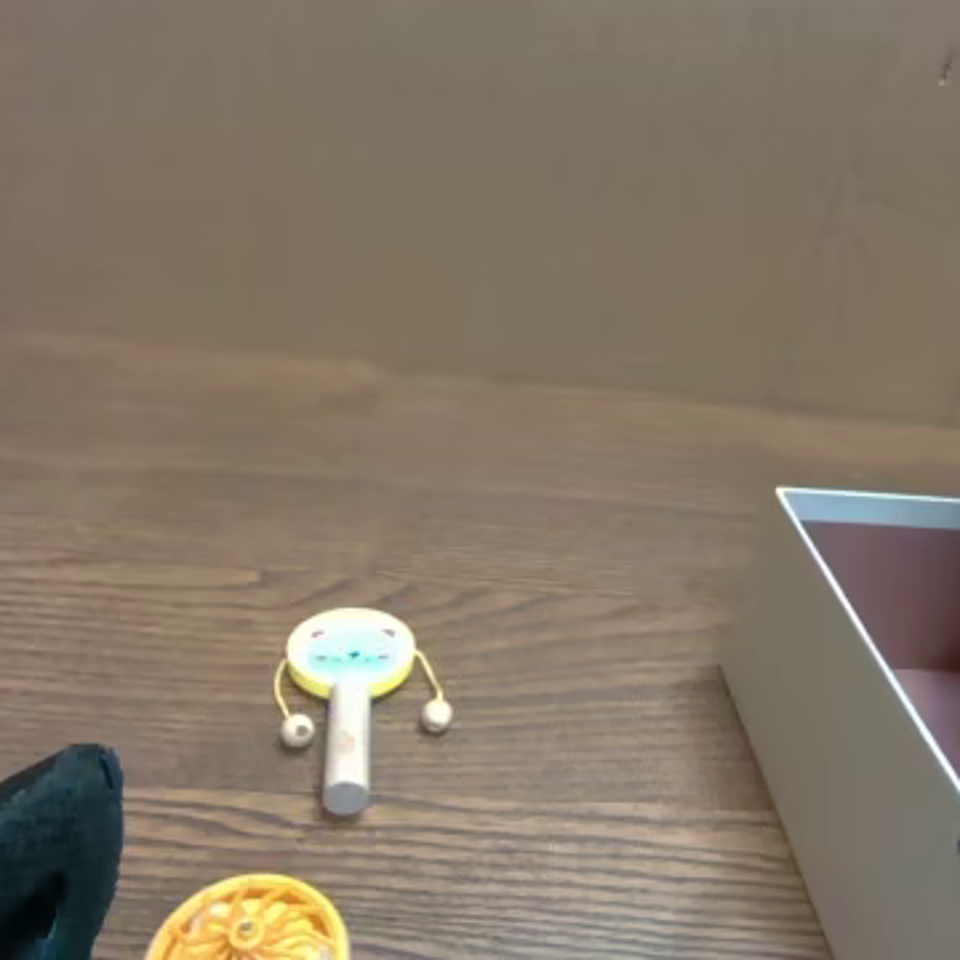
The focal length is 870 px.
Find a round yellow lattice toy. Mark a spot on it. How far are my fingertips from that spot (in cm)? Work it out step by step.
Where the fingertips would meet: pixel (542, 789), depth ≈ 9.5 cm
Round yellow lattice toy: pixel (260, 918), depth ≈ 22.7 cm
Ahead = object depth - fingertip depth = 22.7 - 9.5 = 13.2 cm
Right of the fingertips ≈ -7.6 cm
Down from the fingertips ≈ 8.1 cm
Distance = √(ahead² + right² + down²) = √(13.2² + (-7.6)² + 8.1²) = 17.3 cm
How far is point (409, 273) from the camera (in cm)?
58.1
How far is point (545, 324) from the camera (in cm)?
60.4
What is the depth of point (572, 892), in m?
0.276
